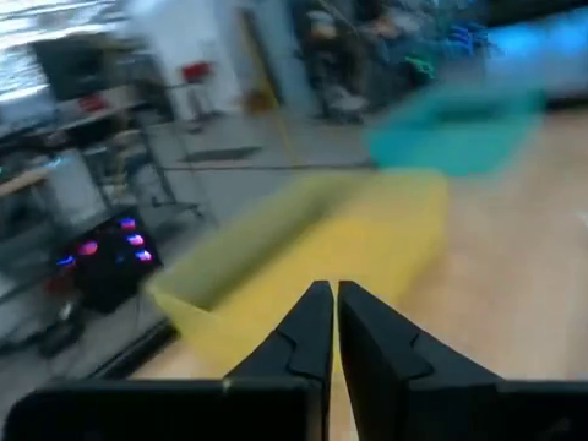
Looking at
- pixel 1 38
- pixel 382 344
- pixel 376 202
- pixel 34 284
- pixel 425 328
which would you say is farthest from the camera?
pixel 1 38

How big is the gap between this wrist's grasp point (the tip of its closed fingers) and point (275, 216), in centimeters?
34.8

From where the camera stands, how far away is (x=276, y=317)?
377mm

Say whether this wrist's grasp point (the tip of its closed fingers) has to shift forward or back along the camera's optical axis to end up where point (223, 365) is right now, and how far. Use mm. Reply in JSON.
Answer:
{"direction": "forward", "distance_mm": 222}

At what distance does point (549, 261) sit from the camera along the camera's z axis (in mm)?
353

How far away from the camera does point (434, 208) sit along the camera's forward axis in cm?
41.8

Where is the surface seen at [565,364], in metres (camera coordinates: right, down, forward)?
(0.176, 0.093, 0.253)

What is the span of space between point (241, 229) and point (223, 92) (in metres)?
3.44

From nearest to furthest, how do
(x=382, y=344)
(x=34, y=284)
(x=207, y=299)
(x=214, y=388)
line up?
(x=214, y=388) → (x=382, y=344) → (x=207, y=299) → (x=34, y=284)

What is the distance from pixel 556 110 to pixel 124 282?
188.9 centimetres

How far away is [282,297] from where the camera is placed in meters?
0.41

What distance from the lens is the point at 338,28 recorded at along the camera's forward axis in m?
3.22

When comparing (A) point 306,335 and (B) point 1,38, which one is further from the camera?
(B) point 1,38

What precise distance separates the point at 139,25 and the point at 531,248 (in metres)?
3.54

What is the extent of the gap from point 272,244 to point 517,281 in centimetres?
25.0

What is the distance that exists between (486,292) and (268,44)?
3.61m

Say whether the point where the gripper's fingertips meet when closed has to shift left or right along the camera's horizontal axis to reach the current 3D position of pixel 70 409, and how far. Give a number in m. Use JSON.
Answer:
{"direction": "left", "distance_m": 0.031}

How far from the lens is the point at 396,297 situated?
344 mm

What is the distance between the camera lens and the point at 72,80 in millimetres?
2497

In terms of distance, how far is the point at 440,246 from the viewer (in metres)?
0.41

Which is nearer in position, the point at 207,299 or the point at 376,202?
the point at 207,299

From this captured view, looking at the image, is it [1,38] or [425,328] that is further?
[1,38]

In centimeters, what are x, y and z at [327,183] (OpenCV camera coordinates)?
(4.3, -4.7, 50.7)

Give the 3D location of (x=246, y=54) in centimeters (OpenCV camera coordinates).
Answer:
(-43.1, -151.4, 362.8)

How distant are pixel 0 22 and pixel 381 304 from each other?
3.65 metres

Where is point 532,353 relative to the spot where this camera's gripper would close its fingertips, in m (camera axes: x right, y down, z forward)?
(0.152, 0.071, 0.158)

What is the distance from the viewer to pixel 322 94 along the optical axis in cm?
349.2
